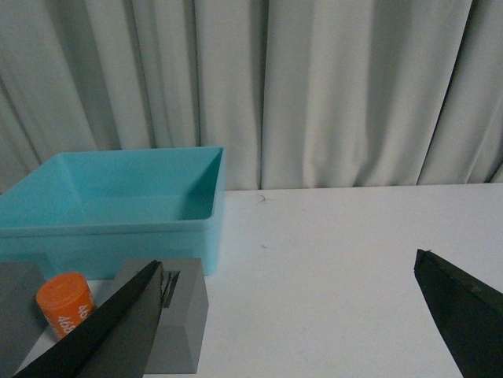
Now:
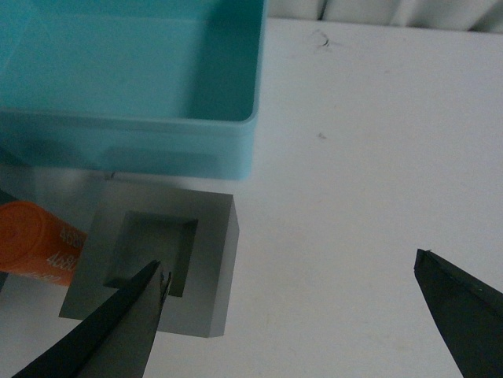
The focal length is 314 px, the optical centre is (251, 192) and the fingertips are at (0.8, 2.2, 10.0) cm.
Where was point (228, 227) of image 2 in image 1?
[197, 275]
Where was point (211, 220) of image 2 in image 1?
[188, 271]
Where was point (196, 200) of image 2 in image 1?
[178, 262]
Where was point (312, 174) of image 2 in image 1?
[259, 267]
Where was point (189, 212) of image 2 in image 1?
[175, 267]
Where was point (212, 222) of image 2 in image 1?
[188, 272]
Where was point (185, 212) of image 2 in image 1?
[172, 267]
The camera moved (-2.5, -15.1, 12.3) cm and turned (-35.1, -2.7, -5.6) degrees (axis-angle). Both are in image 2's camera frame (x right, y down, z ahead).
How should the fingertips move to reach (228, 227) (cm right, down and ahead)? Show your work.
Match in image 1: (197, 275)
Lens distortion: small
With the camera's turn undone = (197, 275) rotated by (35.1, 2.7, 5.6) degrees = (213, 71)
Parallax in y = 71 − 227 = -156 px
Pixels from centre = 71 − 192 = -121 px
Depth = (focal length × move down − pixels from centre × move ahead) ÷ parallax = (314 × (-15.1) − (-121) × 12.3) ÷ (-156) = (-4741.4 − (-1488.3)) ÷ (-156) = -3253.1 ÷ (-156) = 20.9 cm
Right of the camera = (x − centre x) × depth ÷ focal length = (228 − 251) × 20.9 ÷ 314 = -1.5 cm
Down from the camera = (y − centre y) × depth ÷ focal length = (227 − 192) × 20.9 ÷ 314 = 2.3 cm
From the fingertips = (right, down, depth) − fingertips = (-1.5, 2.3, 20.9) − (0.8, 2.2, 10.0) = (-2.3, 0.1, 10.9) cm
Would closing now pinch that exact spot? no
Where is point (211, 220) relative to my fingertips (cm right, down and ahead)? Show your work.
Match in image 1: (188, 271)
Lens distortion: small
With the camera's turn undone = (188, 271) rotated by (35.1, 2.7, 5.6) degrees = (204, 66)
Parallax in y = 66 − 220 = -154 px
Pixels from centre = 66 − 192 = -126 px
Depth = (focal length × move down − pixels from centre × move ahead) ÷ parallax = (314 × (-15.1) − (-126) × 12.3) ÷ (-154) = (-4741.4 − (-1549.8)) ÷ (-154) = -3191.6 ÷ (-154) = 20.7 cm
Right of the camera = (x − centre x) × depth ÷ focal length = (211 − 251) × 20.7 ÷ 314 = -2.6 cm
Down from the camera = (y − centre y) × depth ÷ focal length = (220 − 192) × 20.7 ÷ 314 = 1.8 cm
From the fingertips = (right, down, depth) − fingertips = (-2.6, 1.8, 20.7) − (0.8, 2.2, 10.0) = (-3.4, -0.4, 10.7) cm
Would closing now pinch that exact spot? no
